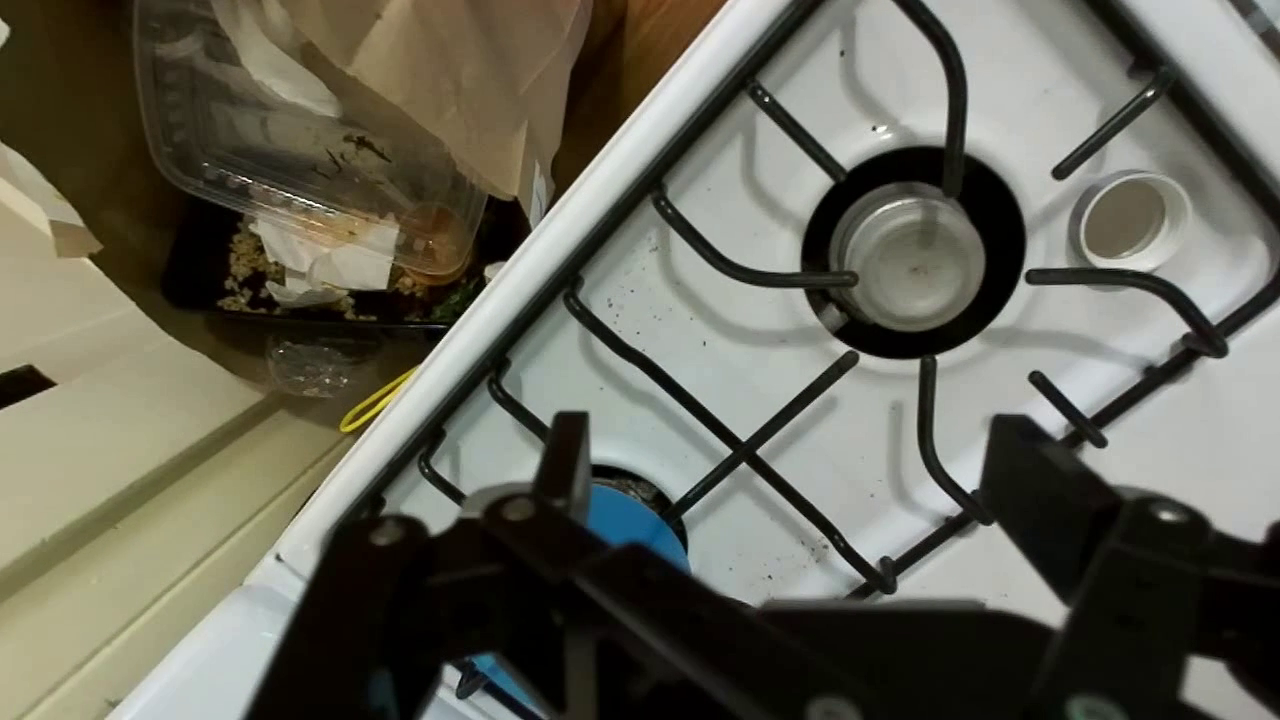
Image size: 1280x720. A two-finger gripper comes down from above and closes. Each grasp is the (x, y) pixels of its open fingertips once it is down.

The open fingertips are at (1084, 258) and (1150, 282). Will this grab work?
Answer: No

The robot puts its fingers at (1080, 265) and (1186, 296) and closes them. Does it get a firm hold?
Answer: No

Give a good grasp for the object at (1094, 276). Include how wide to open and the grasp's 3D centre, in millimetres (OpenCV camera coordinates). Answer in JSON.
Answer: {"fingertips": [[1096, 301], [1138, 238]], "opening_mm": 30, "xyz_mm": [203, -40, 316]}

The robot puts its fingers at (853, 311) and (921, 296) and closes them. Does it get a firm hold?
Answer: No

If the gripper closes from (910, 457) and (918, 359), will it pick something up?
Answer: No

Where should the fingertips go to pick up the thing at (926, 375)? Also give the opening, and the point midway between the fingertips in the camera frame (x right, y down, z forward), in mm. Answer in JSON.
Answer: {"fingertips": [[881, 418], [945, 403]], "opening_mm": 30, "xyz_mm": [127, 23, 348]}

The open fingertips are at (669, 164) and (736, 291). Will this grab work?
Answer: Yes

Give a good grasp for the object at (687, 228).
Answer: [[729, 286], [756, 227]]

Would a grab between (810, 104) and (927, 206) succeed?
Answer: No

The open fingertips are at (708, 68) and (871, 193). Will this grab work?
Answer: Yes

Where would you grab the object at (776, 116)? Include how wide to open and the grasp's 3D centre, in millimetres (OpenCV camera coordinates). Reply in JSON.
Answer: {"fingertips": [[769, 154], [817, 103]], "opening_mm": 28, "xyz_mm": [63, -99, 312]}

